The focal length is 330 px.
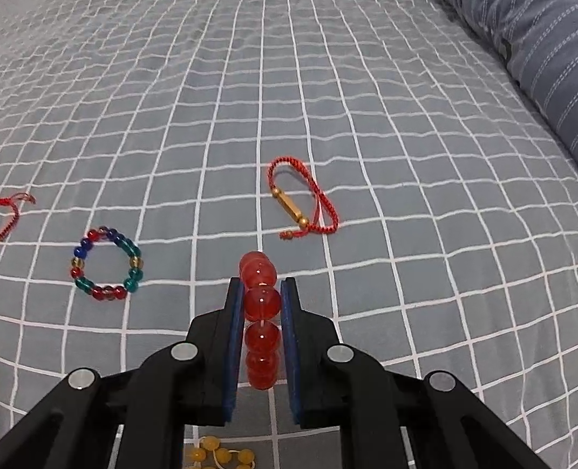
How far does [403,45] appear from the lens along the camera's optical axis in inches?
18.12

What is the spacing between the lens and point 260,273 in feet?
0.40

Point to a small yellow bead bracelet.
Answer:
(218, 464)

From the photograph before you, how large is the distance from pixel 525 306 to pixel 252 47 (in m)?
0.47

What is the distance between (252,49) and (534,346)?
1.642ft

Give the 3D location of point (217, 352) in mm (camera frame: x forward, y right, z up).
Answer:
(78, -17, -30)

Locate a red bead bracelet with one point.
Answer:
[261, 319]

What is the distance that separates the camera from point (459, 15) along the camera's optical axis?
54.7cm

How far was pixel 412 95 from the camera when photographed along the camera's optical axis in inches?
14.88

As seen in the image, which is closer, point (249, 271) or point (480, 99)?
point (249, 271)

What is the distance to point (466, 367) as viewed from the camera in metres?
0.20

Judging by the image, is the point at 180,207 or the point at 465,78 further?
the point at 465,78

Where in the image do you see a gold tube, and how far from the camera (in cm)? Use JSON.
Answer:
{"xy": [291, 204], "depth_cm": 26.1}

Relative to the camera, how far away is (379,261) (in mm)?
243

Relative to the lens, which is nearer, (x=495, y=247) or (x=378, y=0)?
(x=495, y=247)

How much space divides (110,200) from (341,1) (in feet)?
1.95

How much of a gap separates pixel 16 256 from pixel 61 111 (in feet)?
0.76

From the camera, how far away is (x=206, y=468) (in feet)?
0.53

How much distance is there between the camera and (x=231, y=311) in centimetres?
9.5

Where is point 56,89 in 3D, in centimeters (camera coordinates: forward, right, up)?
(38.0, -35.3, 21.6)
